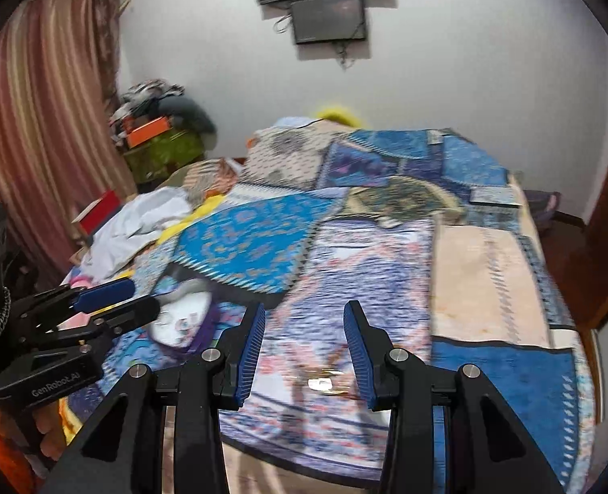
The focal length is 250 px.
the spot at pixel 225,435 distance from lens	13.5 cm.
the spot at pixel 263,86 depth (from camera)	129.7 cm.
larger camera distance the spot at pixel 284,59 or the spot at pixel 208,303	The spot at pixel 284,59.
the spot at pixel 413,283 vs the spot at pixel 342,273 nearer	The spot at pixel 413,283.
d(the spot at pixel 208,303, the spot at pixel 284,59)	146.1 cm.
the spot at pixel 181,289 depth (from camera)	28.0 cm.
the spot at pixel 263,86 distance from the spot at pixel 225,435	163.4 cm.
